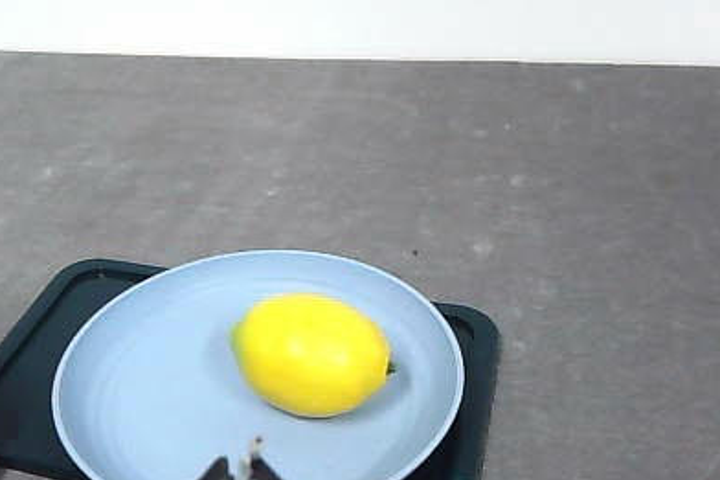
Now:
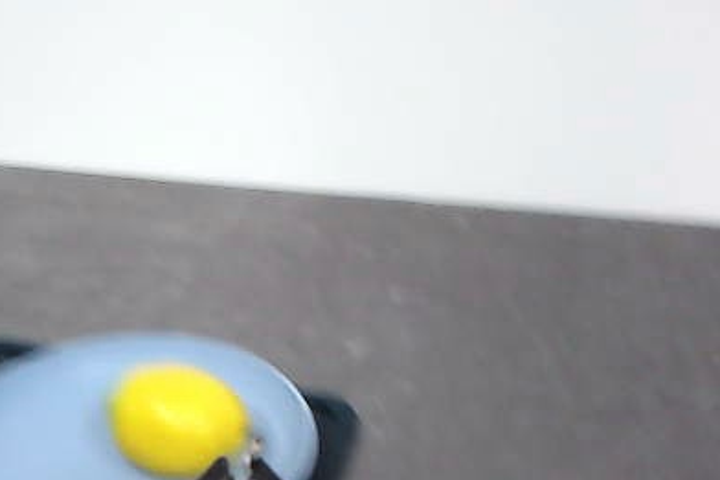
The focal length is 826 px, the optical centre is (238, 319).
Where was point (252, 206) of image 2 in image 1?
[340, 83]
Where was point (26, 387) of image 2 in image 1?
[139, 315]
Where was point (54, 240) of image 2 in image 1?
[132, 138]
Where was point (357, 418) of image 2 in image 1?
[496, 330]
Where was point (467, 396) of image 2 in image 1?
[613, 295]
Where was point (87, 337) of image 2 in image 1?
[187, 250]
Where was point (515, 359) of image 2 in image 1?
[661, 248]
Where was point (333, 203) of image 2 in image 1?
[429, 72]
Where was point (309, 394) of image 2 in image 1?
[443, 307]
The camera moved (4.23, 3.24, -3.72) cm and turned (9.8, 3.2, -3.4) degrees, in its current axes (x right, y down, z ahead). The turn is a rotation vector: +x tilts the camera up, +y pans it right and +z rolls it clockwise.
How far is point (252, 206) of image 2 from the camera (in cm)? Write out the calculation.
Same point in image 1: (340, 83)
Lens distortion: small
Corrected for the turn = (340, 83) rotated by (-9.8, -3.2, 3.4) degrees = (300, 236)
Shift in x = 300 - 252 = 48 px
Pixels from centre = 300 - 238 = 62 px
Depth = (focal length * move right - pixels from centre * move ahead) / shift = (826 * 4.23 - 62 * (-3.72)) / 48 = (3493.98 - (-230.64)) / 48 = 3724.62 / 48 = 77.6 cm
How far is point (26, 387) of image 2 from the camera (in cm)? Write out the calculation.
Same point in image 1: (139, 315)
Lens distortion: small
Corrected for the turn = (139, 315) rotated by (-9.8, -3.2, 3.4) degrees = (86, 451)
Shift in y = 451 - 387 = 64 px
Pixels from centre = 451 - 319 = 132 px
Depth = (focal length * move down - pixels from centre * move ahead) / shift = (826 * 3.24 - 132 * (-3.72)) / 64 = (2676.24 - (-491.04)) / 64 = 3167.28 / 64 = 49.5 cm
